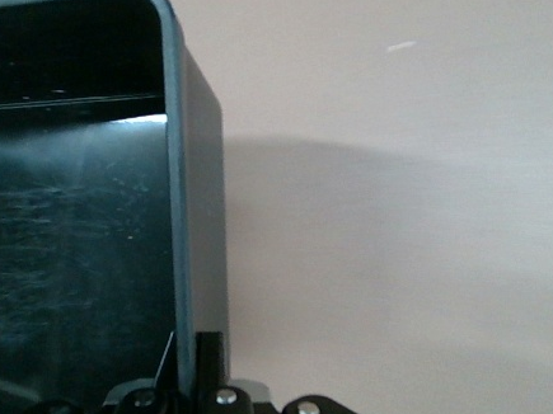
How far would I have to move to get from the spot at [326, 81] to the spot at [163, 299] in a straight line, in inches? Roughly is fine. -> 6 in.
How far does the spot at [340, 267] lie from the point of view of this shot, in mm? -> 291 mm.
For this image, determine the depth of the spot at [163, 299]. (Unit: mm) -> 221 mm.
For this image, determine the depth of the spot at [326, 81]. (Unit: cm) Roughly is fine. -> 29 cm.
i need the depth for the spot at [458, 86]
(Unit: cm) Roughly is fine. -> 28 cm.
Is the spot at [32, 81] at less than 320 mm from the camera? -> Yes.
